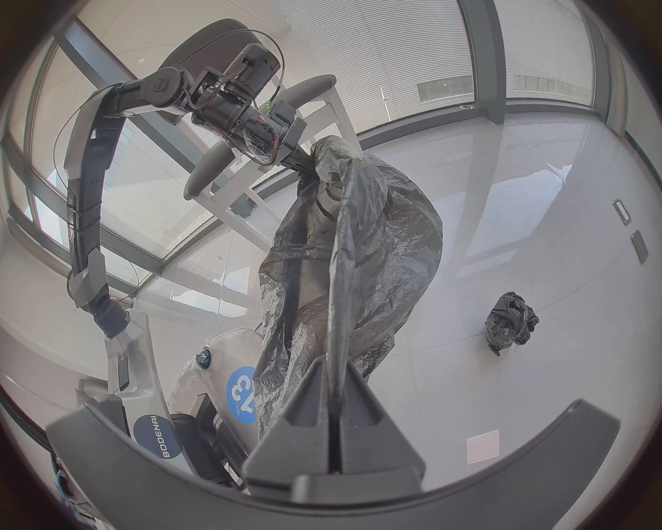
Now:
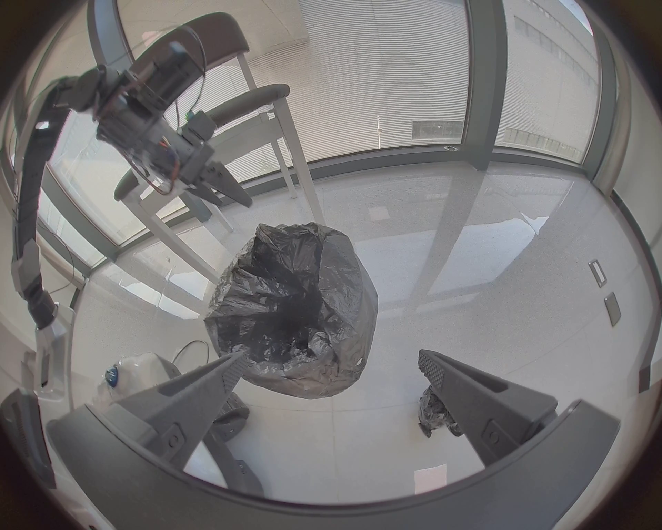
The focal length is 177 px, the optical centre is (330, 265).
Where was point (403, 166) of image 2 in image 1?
[426, 131]
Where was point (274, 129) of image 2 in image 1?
[329, 115]
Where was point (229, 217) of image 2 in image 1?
[271, 208]
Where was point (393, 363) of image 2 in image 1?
[455, 303]
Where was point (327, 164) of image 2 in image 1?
hidden
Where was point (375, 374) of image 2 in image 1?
[441, 314]
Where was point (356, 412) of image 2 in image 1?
[430, 350]
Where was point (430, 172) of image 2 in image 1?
[452, 133]
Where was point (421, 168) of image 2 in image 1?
[442, 130]
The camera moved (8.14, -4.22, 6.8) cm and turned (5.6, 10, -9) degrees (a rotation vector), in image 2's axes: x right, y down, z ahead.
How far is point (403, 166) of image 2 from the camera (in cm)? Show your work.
Same point in image 1: (426, 131)
Lens distortion: too large to triangulate
Depth: about 75.0 cm
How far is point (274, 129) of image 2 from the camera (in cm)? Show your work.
Same point in image 1: (329, 115)
Lens distortion: too large to triangulate
Depth: about 26.4 cm
